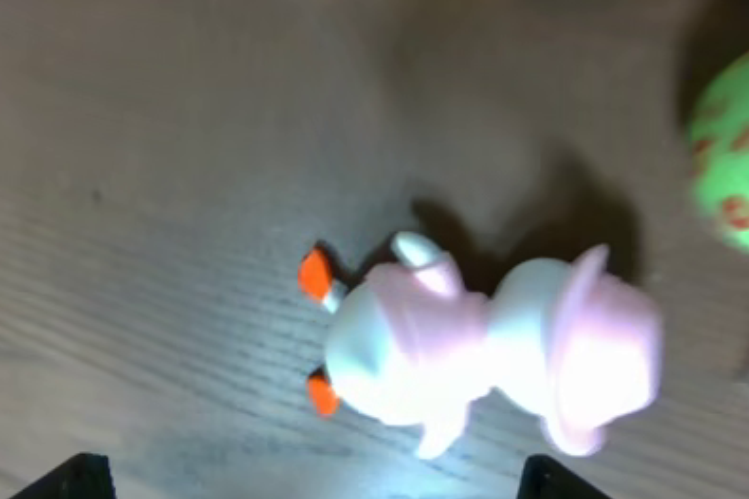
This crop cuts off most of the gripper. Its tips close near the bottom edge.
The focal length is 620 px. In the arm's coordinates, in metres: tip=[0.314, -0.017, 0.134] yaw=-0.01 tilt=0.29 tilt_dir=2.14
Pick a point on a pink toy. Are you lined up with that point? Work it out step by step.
Pink toy: pixel (431, 344)
Going straight down, the gripper lands at: (353, 302)
Gap right in the picture: about 0.025 m
Gap up in the picture: about -0.010 m
Picture right, in the arm's axes = (cos(yaw), sin(yaw)) = (cos(-0.01), sin(-0.01)) = (1.000, -0.010)
Picture up, in the arm's axes = (-sin(yaw), cos(yaw)) = (0.010, 1.000)
Move = gap right * picture right + gap up * picture up = 0.025 * (1.000, -0.010) + (-0.010) * (0.010, 1.000) = (0.025, -0.010) m
Target = tip + move = (0.314, -0.017) + (0.025, -0.010) = (0.339, -0.027) m
Length of the move = sqrt(0.025^2 + (-0.010)^2) = 0.027 m
Lined up (within 0.02 m)? 0.027 >= 0.02, so no
